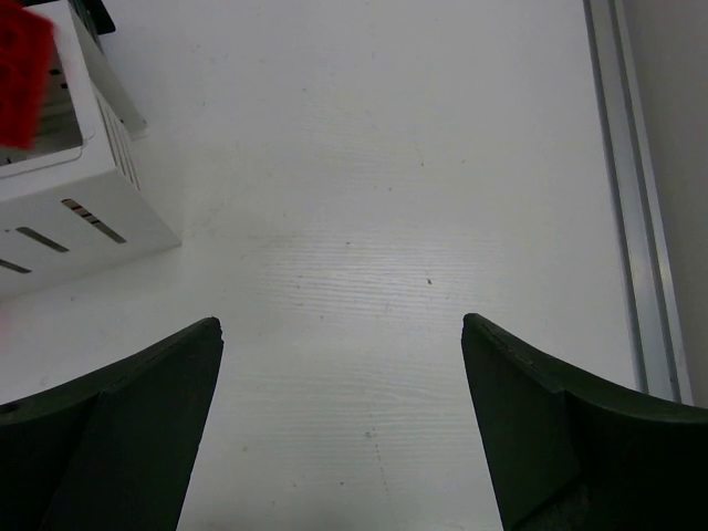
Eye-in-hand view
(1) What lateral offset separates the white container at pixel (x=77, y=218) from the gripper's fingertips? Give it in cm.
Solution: 15 cm left
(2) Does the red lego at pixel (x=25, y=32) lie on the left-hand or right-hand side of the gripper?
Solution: left
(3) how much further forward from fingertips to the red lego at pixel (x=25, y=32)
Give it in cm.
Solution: 15 cm
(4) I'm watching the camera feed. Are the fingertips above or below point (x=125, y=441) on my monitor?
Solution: above
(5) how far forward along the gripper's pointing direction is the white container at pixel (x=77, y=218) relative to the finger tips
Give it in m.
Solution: 0.10 m
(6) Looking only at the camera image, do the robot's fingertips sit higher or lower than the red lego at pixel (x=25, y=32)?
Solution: lower
